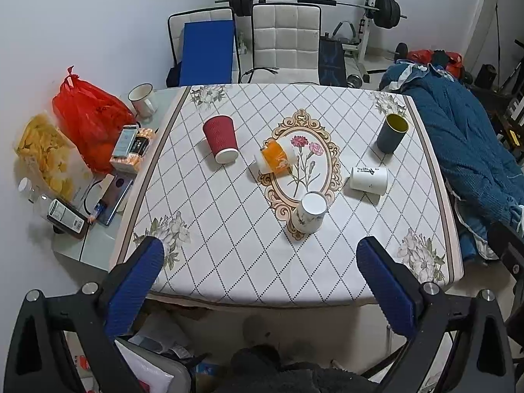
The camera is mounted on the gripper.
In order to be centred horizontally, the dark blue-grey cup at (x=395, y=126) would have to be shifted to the left.
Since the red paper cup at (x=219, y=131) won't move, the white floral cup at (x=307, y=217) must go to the left in the image to meet it.
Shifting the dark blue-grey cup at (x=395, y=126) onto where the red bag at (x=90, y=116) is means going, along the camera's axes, 86.7 cm to the left, 3.7 cm up and 2.1 cm back.
